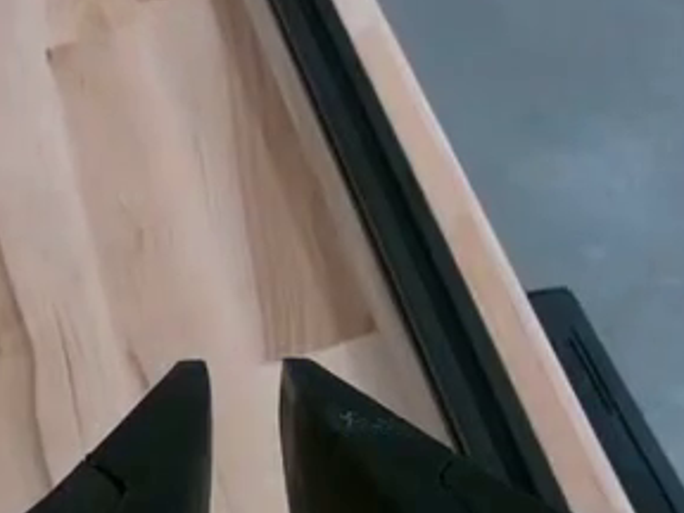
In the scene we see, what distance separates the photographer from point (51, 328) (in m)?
0.27

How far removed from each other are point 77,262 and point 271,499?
0.11 meters

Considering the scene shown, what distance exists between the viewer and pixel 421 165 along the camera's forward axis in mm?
287

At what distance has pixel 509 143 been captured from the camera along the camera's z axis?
127.8 centimetres

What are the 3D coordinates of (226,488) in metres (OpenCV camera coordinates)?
(-0.037, 0.075, 0.247)

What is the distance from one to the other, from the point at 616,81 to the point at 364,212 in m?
1.16

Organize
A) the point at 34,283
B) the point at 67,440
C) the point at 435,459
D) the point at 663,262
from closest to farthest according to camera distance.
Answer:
1. the point at 435,459
2. the point at 67,440
3. the point at 34,283
4. the point at 663,262

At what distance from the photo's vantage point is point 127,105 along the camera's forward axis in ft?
1.01

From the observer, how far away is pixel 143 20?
0.33 m

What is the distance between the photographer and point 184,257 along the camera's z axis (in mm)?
280

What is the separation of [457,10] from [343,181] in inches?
46.09

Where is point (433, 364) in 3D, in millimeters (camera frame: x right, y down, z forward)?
(28, 35, 260)

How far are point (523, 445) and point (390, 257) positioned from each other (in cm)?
7.3

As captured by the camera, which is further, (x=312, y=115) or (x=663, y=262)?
(x=663, y=262)

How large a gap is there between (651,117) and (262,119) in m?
1.13

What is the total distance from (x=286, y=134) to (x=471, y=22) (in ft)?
3.77

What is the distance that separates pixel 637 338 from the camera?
3.799 ft

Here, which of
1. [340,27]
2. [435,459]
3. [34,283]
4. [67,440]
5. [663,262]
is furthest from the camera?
[663,262]

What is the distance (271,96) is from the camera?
0.31 meters

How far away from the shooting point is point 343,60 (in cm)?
30.0

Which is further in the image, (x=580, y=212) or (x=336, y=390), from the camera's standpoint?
(x=580, y=212)

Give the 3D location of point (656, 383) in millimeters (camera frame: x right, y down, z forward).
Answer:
(409, 170, 1132)
